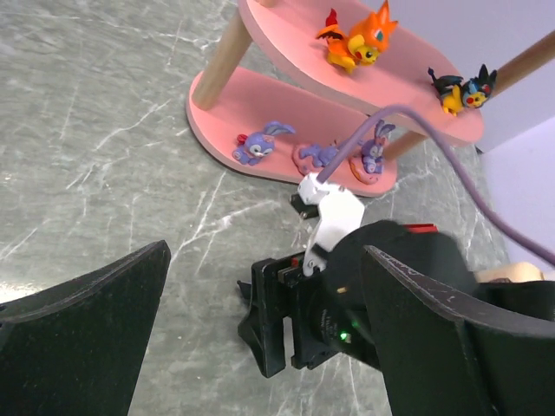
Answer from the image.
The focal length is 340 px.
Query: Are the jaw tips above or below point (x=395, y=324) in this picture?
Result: Above.
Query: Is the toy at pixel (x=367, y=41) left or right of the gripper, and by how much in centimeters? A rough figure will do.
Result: 8 cm to the right.
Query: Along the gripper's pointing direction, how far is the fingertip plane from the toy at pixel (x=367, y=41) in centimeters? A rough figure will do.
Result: 22 cm.
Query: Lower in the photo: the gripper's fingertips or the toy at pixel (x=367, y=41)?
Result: The gripper's fingertips.
